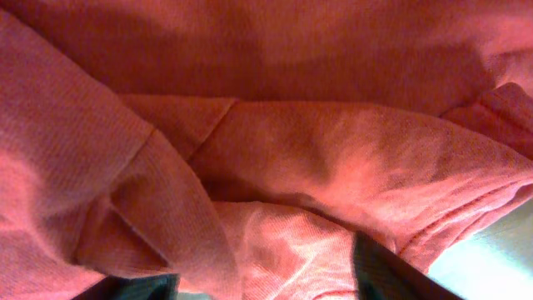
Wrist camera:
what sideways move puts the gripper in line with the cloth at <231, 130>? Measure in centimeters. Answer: About 1.0 cm to the left.
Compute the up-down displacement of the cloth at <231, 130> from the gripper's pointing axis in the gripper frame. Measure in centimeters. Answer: About 4.0 cm up.
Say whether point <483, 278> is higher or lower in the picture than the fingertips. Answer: In the picture, point <483, 278> appears lower than the fingertips.
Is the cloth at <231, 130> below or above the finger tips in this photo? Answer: In the photo, the cloth at <231, 130> is above the finger tips.
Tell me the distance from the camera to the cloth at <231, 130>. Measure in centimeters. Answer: It's about 8.6 cm away.
